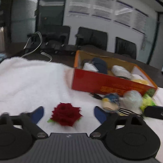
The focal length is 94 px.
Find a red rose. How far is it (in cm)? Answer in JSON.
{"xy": [66, 115], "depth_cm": 16.8}
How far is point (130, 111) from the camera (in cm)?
20.9
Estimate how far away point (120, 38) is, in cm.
129.8
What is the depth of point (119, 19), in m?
1.970
